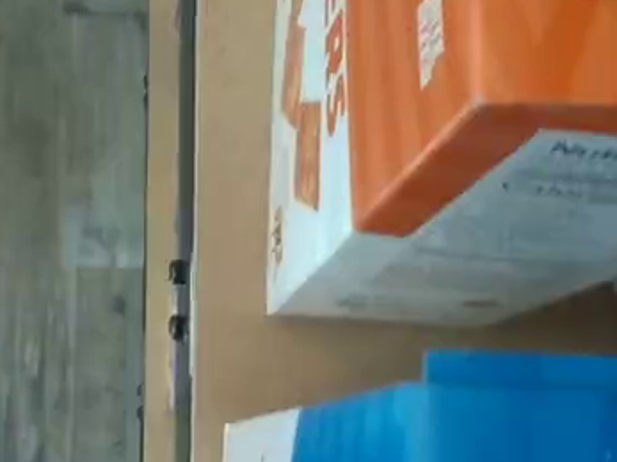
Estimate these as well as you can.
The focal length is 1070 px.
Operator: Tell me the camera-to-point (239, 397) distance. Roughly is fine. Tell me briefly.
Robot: Estimated at 13 inches.
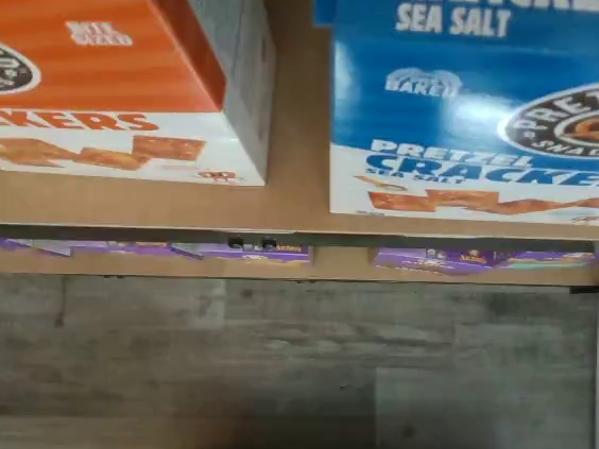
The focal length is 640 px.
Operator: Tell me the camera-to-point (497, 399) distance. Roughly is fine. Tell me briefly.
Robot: Estimated at 40 inches.
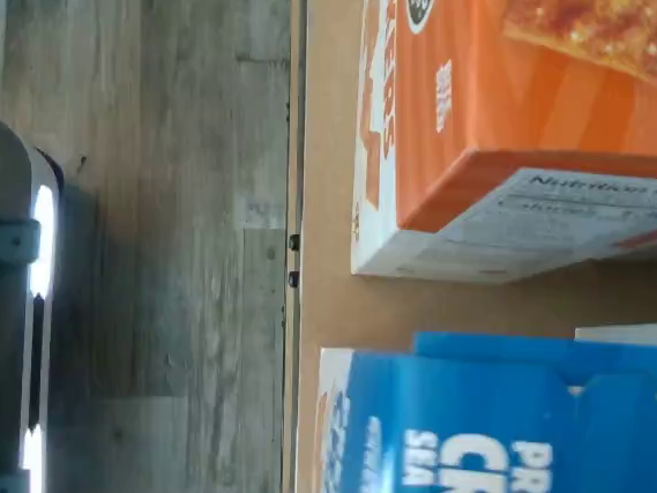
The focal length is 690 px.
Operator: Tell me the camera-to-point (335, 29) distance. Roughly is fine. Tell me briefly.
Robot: Estimated at 14 inches.
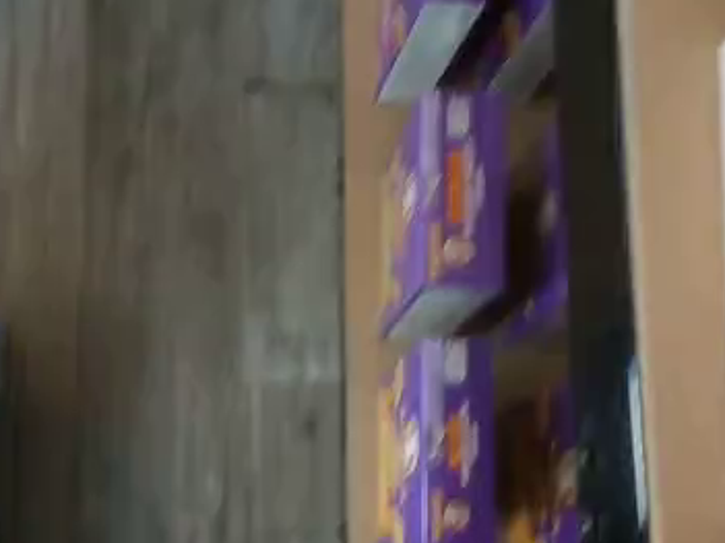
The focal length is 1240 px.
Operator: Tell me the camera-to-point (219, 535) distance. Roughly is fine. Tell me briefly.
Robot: Estimated at 41 inches.
